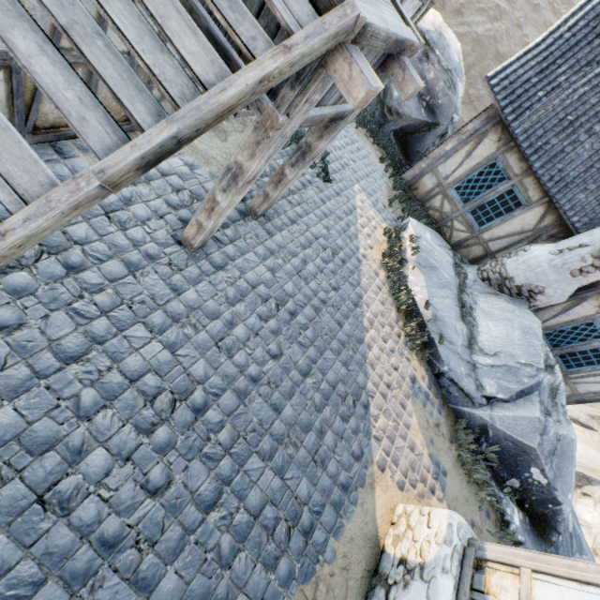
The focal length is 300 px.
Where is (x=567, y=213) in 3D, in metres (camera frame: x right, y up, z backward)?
(6.74, 2.18, -7.55)

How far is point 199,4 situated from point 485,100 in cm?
4326

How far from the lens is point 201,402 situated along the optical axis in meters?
3.40

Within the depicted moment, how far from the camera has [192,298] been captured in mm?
3803

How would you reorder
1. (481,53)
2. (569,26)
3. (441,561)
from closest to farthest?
(441,561)
(569,26)
(481,53)

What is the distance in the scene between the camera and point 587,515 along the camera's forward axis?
22203 millimetres

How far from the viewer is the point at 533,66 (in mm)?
7008

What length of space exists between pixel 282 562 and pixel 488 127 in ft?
32.8

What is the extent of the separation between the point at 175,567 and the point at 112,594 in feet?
1.63

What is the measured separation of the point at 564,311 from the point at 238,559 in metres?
10.0

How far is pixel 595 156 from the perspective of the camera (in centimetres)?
740

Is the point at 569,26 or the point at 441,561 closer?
the point at 441,561

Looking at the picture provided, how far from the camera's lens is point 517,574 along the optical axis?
127 inches

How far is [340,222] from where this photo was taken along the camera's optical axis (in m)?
6.64

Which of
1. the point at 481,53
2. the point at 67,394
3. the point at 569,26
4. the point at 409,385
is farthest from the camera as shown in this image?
the point at 481,53

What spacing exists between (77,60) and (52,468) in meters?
3.71

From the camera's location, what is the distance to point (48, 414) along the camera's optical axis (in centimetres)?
258

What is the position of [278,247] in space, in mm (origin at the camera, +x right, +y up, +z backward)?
(-361, 906, -5129)

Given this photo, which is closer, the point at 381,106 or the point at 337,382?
the point at 337,382

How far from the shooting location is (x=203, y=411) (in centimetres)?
338

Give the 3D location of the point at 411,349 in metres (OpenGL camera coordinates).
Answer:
(2.38, -1.05, -6.43)

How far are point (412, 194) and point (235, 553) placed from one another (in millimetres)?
9749

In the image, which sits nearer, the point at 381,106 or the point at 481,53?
the point at 381,106
